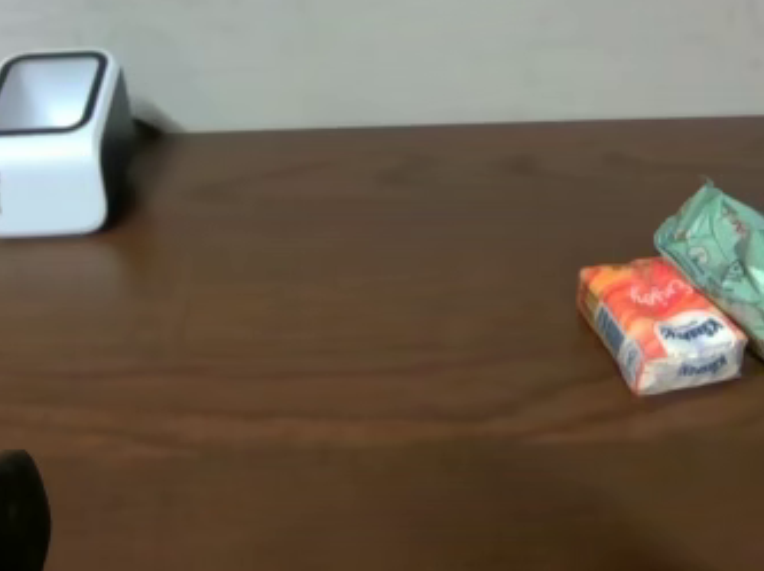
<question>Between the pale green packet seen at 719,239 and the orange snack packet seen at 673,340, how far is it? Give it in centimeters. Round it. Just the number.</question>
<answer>7</answer>
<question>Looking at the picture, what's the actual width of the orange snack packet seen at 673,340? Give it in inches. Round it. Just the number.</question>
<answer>2</answer>
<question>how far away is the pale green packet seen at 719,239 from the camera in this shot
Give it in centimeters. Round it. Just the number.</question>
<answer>38</answer>
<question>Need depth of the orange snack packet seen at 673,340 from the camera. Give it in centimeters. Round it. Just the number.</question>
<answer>34</answer>
